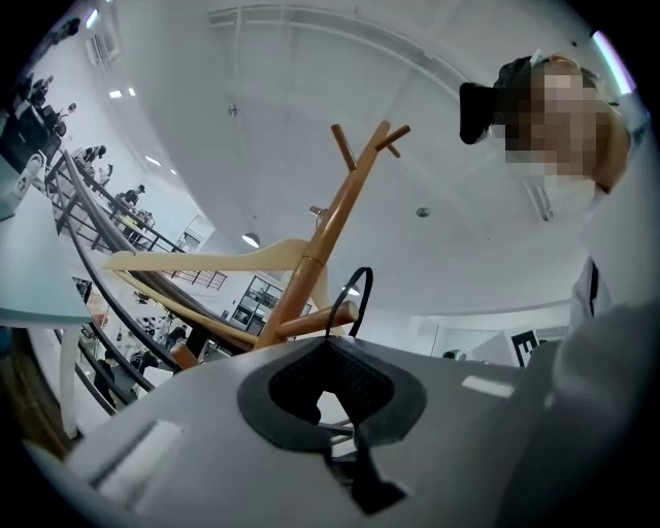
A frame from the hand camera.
Okay, how far behind the short rack peg at <309, 323> does the point at <470, 271> sit in meters? Number only. 2.42
Which is farther from the spot the photo was taken from, the point at <248, 173> or the point at <443, 197>? point at <248, 173>
Straight-line distance, the point at <248, 173> to the short rack peg at <309, 323> in meters? Number only. 3.87
